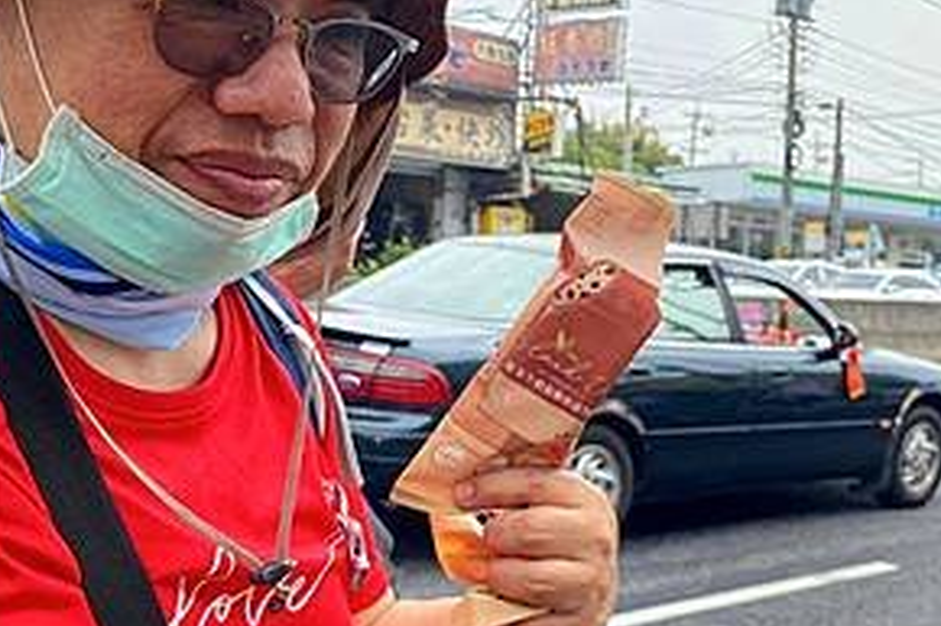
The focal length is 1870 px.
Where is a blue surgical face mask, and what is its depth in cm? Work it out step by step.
Location: (134, 205)
Opposite edges: (4, 128), (254, 270)
Size in pixels = √((254 − 4)² + (270 − 128)²) = 288 px
Actual size ≈ 11.2 cm
Distance from the camera = focal length × actual size / size in pixels = 1870 × 11.2 / 288 = 72.7 cm
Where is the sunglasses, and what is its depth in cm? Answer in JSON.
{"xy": [251, 30], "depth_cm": 74.4}
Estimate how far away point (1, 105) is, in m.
0.728
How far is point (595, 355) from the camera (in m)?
0.741
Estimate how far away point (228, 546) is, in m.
0.743
